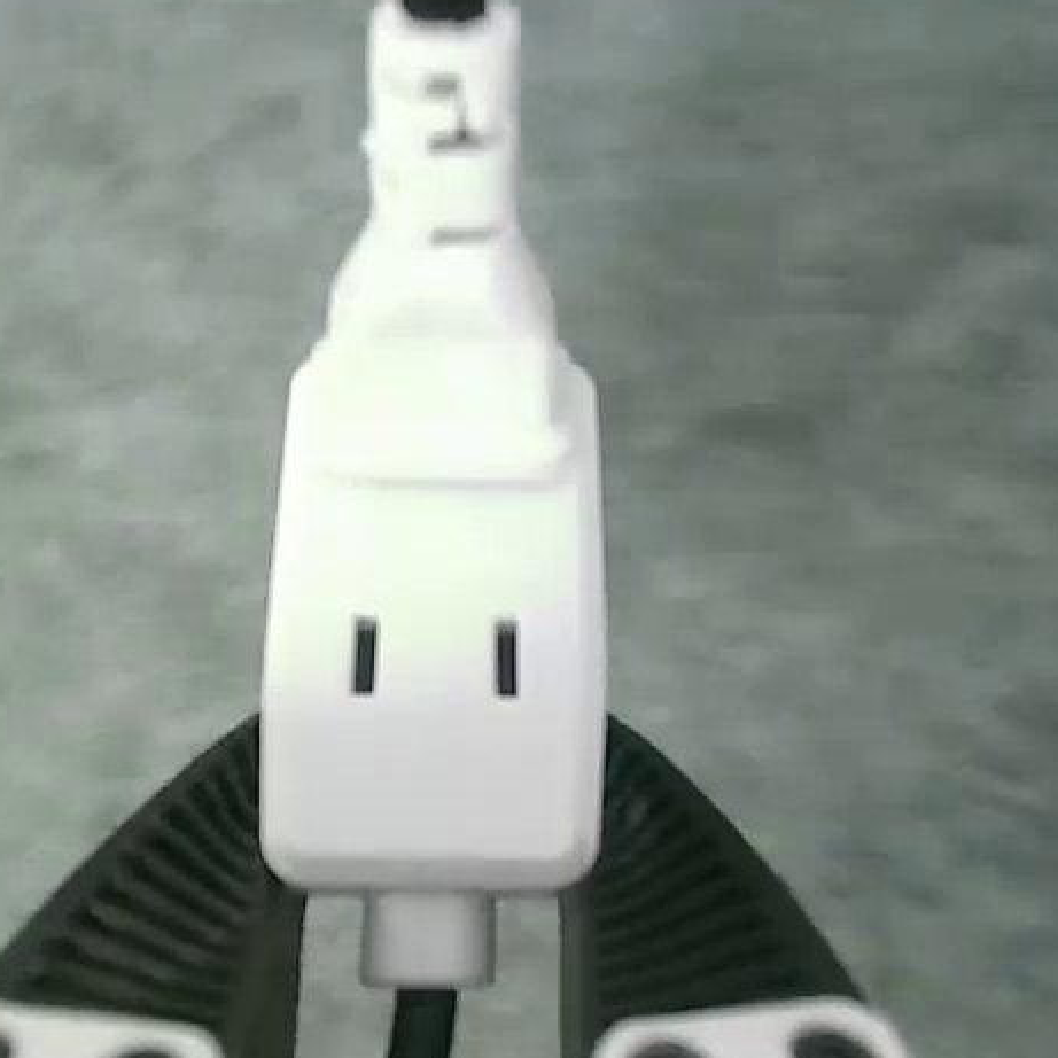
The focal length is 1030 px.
* **object width the white plug at x=434, y=620:** 31 mm
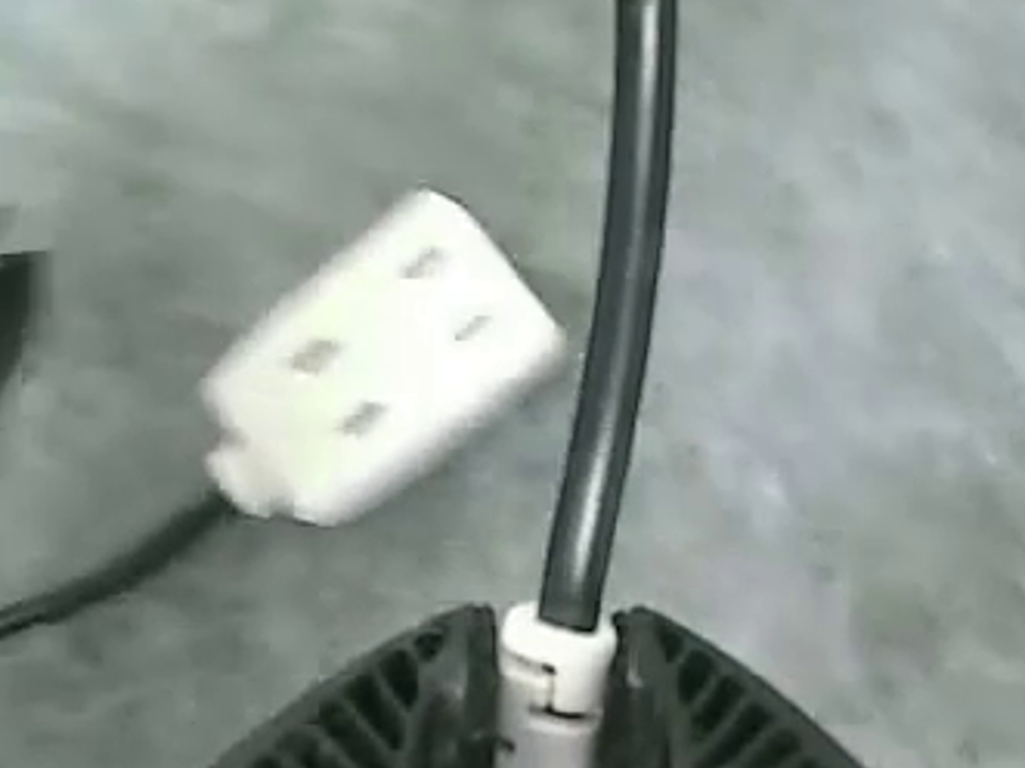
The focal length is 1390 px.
* **object width the plug at x=413, y=336:** 33 mm
